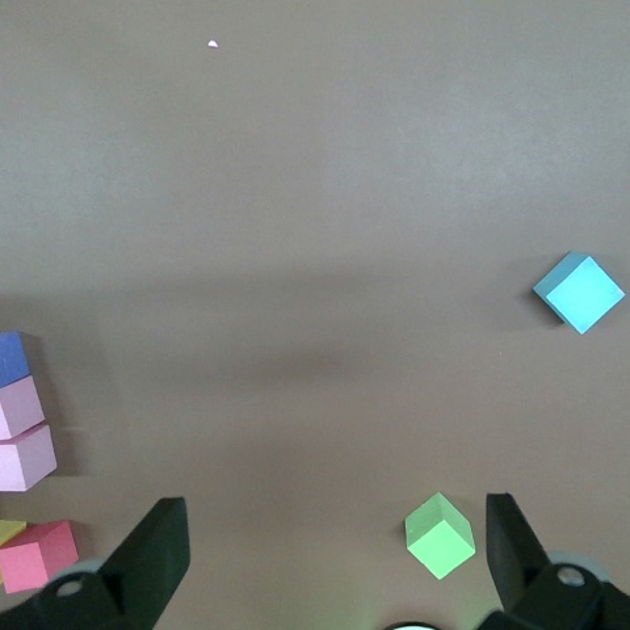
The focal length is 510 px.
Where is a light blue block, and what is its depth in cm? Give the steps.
Position in the image: (576, 289)
Endpoints: (556, 267), (602, 315)
Apparent span = sqrt((602 - 556)^2 + (315 - 267)^2) = 66 px
True span ≈ 7.2 cm
Distance from the camera = focal length * true span / apparent span = 510 * 7.2 / 66 = 55.6 cm
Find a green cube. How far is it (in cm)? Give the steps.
Position in the image: (440, 537)
Endpoints: (415, 512), (464, 561)
Apparent span = sqrt((464 - 415)^2 + (561 - 512)^2) = 69 px
True span ≈ 8.2 cm
Distance from the camera = focal length * true span / apparent span = 510 * 8.2 / 69 = 60.6 cm
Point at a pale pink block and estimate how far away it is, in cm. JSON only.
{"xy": [5, 412], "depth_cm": 60.2}
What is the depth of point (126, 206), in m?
0.595
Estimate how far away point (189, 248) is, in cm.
60.2
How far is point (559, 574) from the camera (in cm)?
10.5
